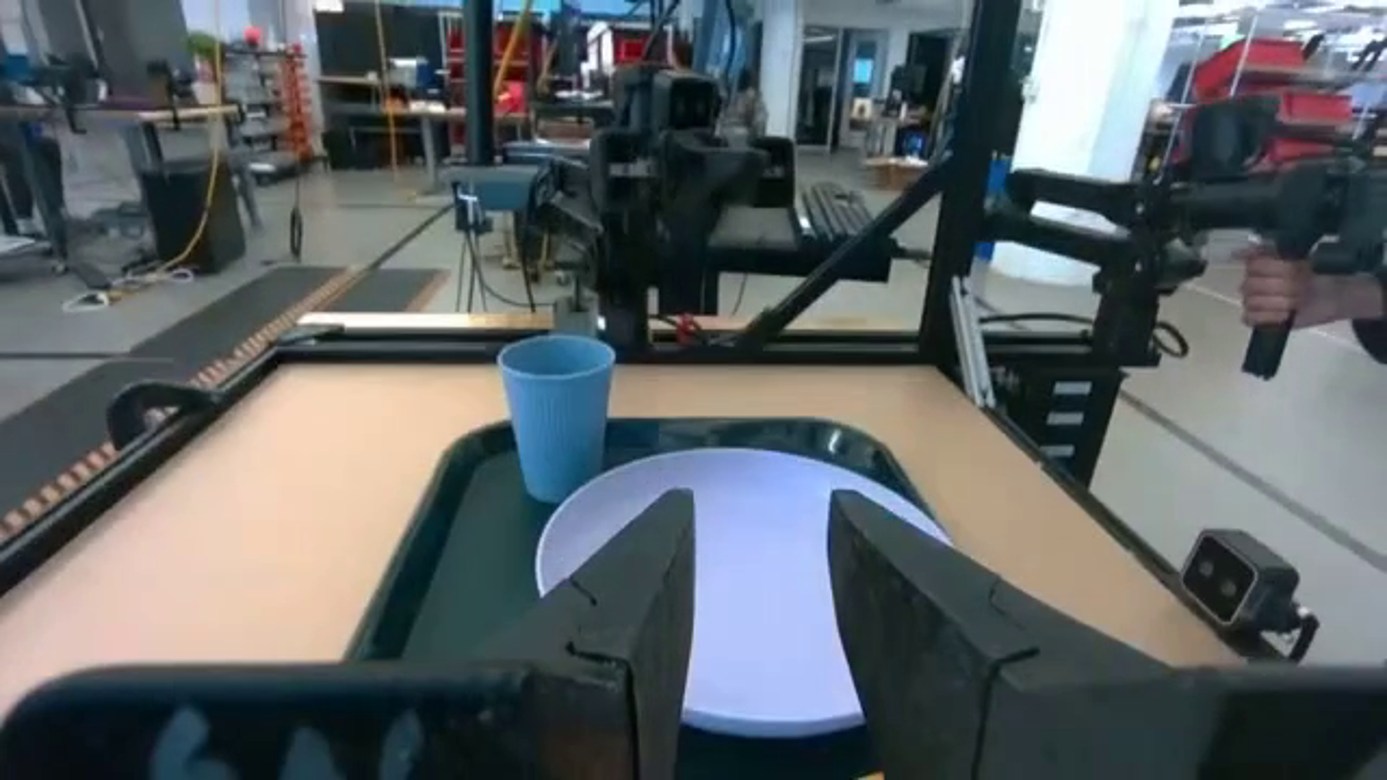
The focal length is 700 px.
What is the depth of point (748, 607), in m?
0.451
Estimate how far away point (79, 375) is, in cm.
276.6
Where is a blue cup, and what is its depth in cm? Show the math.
Location: (547, 386)
Edges: (512, 419), (605, 419)
Span in the image = 605 − 512 = 93 px
Physical span ≈ 7.2 cm
Distance from the camera = focal length × physical span / span in the image = 700 × 7.2 / 93 = 54.2 cm
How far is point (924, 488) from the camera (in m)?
0.633
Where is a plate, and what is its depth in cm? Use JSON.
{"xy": [768, 690], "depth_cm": 38.2}
